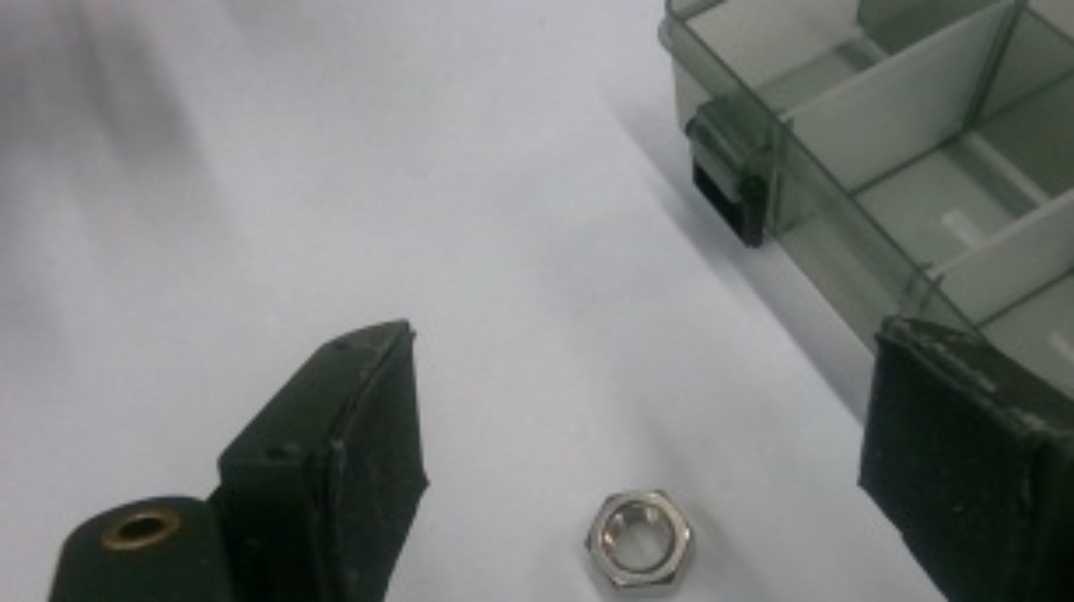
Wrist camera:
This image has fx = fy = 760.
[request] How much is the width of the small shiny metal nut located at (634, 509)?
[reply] My estimate is 2.2cm.
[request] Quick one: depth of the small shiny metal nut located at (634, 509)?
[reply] Close to 16.7cm.
